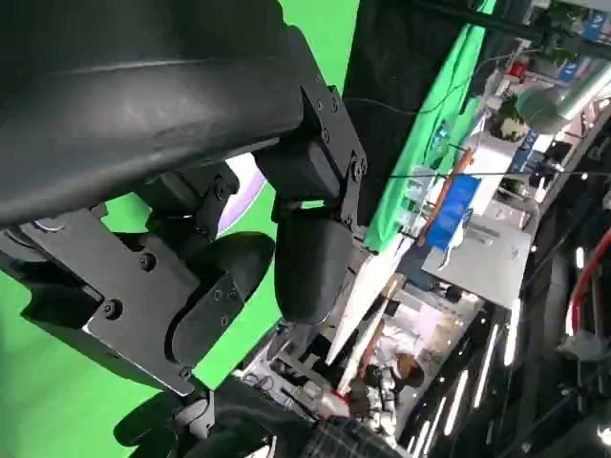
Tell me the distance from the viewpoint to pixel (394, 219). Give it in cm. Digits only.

115.1

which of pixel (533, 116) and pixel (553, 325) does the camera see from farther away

pixel (553, 325)

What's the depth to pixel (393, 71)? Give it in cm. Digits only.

89.2

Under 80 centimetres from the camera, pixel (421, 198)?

No

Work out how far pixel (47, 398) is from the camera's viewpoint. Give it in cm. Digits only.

34.4

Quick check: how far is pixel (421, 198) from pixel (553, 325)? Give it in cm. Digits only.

512.7

